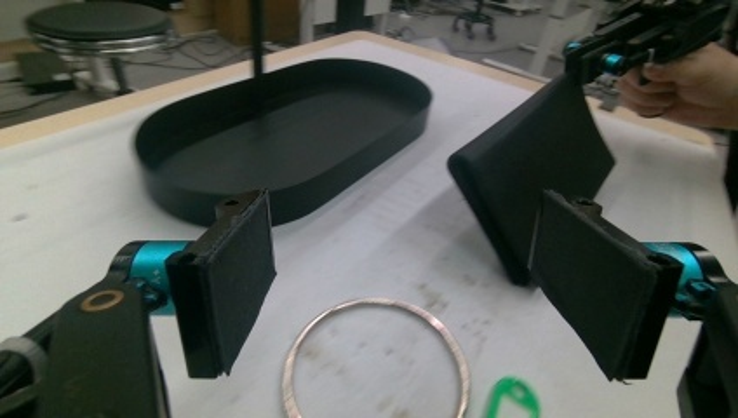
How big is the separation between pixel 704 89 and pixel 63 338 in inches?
18.35

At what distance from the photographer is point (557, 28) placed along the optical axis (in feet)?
7.615

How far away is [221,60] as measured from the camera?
7.120 feet

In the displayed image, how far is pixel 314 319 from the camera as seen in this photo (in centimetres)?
20.1

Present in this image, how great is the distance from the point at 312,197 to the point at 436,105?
244 mm

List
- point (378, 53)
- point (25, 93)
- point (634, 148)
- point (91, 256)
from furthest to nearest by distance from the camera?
1. point (25, 93)
2. point (378, 53)
3. point (634, 148)
4. point (91, 256)

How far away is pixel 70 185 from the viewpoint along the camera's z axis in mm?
263

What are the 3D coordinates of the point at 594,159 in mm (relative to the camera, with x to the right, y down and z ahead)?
(191, -42, 319)

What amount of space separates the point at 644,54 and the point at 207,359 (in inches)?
14.87

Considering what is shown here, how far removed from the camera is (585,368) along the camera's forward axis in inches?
7.76

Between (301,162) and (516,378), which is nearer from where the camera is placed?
(516,378)

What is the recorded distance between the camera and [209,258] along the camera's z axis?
69mm

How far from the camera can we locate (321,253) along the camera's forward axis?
24.0 cm

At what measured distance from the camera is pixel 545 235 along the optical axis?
3.95 inches

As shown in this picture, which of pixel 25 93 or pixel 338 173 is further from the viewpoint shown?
pixel 25 93

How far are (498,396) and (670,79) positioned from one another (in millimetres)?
325

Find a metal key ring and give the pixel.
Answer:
[375, 361]

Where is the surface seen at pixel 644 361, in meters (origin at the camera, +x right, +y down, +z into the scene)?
(0.053, 0.029, 0.072)
